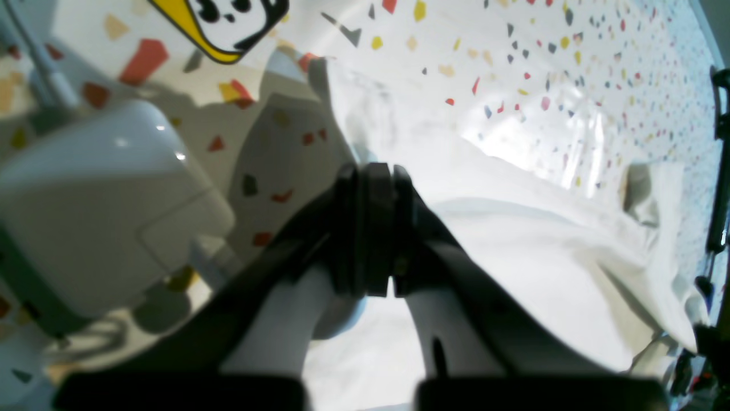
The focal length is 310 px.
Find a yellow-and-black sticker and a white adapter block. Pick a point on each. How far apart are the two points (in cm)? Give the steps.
Yellow-and-black sticker: pixel (227, 23), depth ≈ 13.4 cm
White adapter block: pixel (97, 211), depth ≈ 9.4 cm
Gap across the image ≈ 8.4 cm
Depth gap = 13.4 - 9.4 = 4.0 cm
Total distance = √(gap across the image² + depth gap²) = √(8.4² + 4.0²) = 9.3 cm
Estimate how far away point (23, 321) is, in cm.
10.7
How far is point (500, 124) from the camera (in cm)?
23.5
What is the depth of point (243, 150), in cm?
14.2
